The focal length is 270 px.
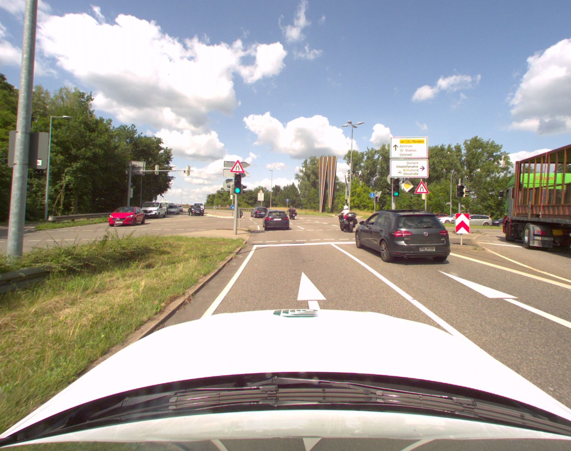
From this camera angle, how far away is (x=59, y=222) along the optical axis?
67.2ft

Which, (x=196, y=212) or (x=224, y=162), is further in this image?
(x=196, y=212)

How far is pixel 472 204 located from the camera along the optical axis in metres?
77.2

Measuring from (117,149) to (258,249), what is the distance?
25.0 metres

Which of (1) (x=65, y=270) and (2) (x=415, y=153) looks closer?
(1) (x=65, y=270)

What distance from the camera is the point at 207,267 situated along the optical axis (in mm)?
6710

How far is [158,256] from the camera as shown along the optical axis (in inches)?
302

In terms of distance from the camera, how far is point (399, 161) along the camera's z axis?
16.2m

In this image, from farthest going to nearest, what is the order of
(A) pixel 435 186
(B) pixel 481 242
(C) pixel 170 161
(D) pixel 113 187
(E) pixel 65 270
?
(A) pixel 435 186
(C) pixel 170 161
(D) pixel 113 187
(B) pixel 481 242
(E) pixel 65 270

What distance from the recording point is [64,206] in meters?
30.2

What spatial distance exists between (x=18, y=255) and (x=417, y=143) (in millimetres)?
17584

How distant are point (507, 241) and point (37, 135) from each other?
59.0ft

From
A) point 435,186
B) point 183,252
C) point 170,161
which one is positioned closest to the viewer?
point 183,252

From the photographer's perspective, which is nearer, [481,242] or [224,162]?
[481,242]

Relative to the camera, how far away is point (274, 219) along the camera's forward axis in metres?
18.1

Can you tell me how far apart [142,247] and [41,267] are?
319cm

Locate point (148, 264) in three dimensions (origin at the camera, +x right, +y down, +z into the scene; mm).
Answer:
(-3206, 894, 6547)

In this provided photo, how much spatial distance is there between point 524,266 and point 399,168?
10.2m

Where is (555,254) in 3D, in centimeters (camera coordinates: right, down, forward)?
(983, 102, 977)

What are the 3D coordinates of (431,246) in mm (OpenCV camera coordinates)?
(3632, 508, 6750)

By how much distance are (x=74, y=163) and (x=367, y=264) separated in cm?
2944

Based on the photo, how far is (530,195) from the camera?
1123cm

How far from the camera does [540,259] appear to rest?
8210 mm
